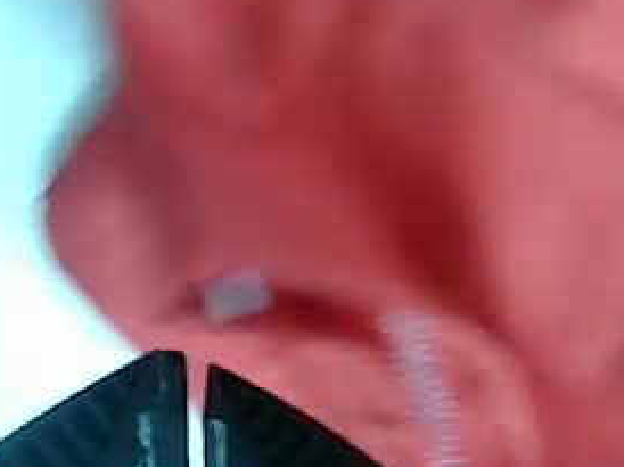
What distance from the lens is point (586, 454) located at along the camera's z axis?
0.164 m

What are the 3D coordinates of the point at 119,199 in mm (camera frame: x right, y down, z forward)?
(-27, -5, 145)

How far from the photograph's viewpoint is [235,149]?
0.140 metres

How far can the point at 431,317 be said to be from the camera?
5.95 inches

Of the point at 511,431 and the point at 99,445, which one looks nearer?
the point at 99,445

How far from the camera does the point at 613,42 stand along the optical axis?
134mm

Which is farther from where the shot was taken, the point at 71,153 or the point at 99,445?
the point at 71,153

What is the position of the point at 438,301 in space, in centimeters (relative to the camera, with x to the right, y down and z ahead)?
(1.8, 1.0, 15.0)

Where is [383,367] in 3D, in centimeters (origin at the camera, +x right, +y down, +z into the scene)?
(1.1, 2.0, 15.6)

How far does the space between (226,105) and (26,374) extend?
0.193ft

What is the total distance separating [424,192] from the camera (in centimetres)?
14.5

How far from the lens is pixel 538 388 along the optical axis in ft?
0.524

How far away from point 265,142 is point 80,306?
41 mm

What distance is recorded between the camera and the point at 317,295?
0.489ft

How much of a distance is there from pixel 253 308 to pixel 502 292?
0.036 metres

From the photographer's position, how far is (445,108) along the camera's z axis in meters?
0.139

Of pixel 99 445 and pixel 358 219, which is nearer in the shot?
pixel 99 445

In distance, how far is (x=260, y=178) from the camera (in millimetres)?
142
